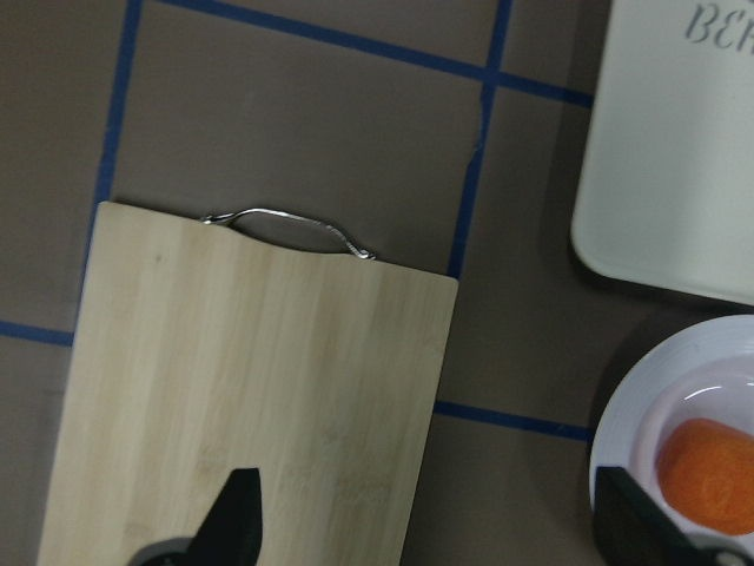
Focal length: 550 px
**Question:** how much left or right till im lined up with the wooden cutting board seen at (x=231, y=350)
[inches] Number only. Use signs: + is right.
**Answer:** -4.5

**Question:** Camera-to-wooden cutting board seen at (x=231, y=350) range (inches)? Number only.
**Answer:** 14.5

